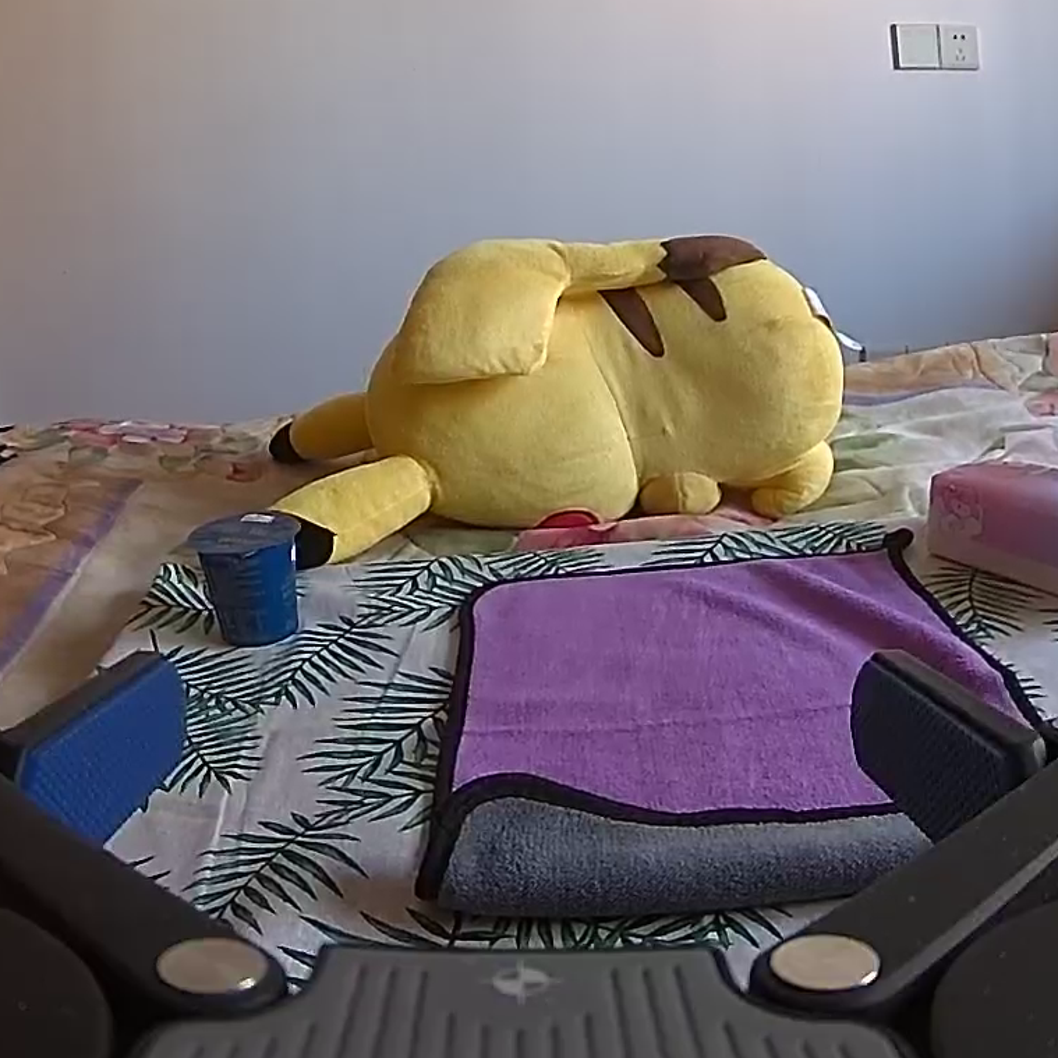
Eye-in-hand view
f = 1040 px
Prompt: Would someone be mistaken to describe the blue cup as smaller than the yellow plush toy?
Response: no

Prompt: The arm nudges the pink tissue pack directly toward the blue cup. In which image direction does the pink tissue pack move, left or right?
Response: left

Prompt: Set down on a tray, which would leave more free space on it, the yellow plush toy or the blue cup?
Response: the blue cup

Prompt: If the image is read out row by row starting from the top, is the yellow plush toy reached after the blue cup?
Response: no

Prompt: In a photo editor, should I drag the pink tissue pack left or right to bring it horizontally closer to the yellow plush toy?
Response: left

Prompt: Wedging a spacer between the yellow plush toy and the blue cup, should it be placed just right or left of the yellow plush toy in the image?
Response: left

